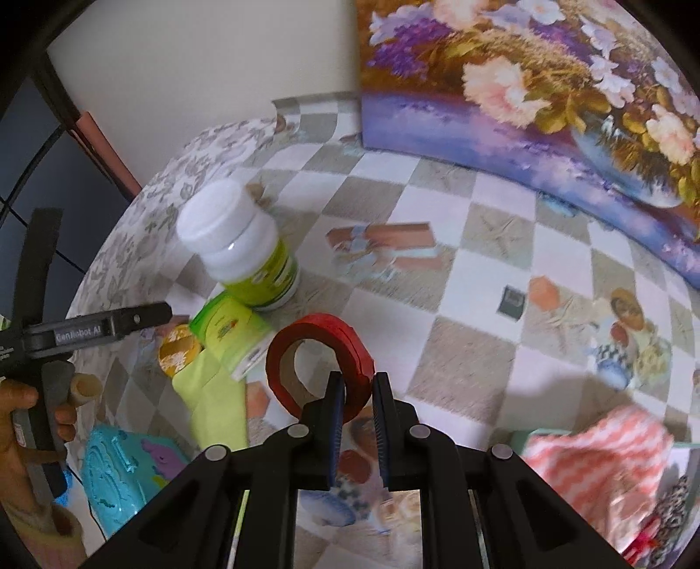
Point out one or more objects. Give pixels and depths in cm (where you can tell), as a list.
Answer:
- checked bench (460, 263): 20.1 cm
- red ring (320, 363)
- green box (232, 333): 18.0 cm
- pink-and-white cloth (604, 455)
- white bottle (239, 245): 14.6 cm

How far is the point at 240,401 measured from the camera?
0.611 ft

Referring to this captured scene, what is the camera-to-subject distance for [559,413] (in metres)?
0.139

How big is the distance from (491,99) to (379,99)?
119 millimetres

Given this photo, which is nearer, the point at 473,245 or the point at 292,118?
the point at 473,245

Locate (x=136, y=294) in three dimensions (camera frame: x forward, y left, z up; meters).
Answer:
(0.265, 0.284, 0.018)

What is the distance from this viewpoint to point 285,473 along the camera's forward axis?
0.059 metres

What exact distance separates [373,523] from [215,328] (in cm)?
17.8

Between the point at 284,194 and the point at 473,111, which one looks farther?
the point at 284,194

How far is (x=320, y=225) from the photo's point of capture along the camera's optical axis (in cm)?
24.3

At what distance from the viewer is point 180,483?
0.162 feet

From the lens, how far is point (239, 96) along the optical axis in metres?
0.377

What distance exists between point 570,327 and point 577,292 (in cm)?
3.5

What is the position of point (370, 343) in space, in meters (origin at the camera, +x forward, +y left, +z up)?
(0.189, -0.011, -0.025)

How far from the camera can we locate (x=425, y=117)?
22.3 centimetres

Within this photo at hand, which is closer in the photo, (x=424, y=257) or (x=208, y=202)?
(x=208, y=202)

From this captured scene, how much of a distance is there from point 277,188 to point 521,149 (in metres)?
0.272

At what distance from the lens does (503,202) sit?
21.8 centimetres
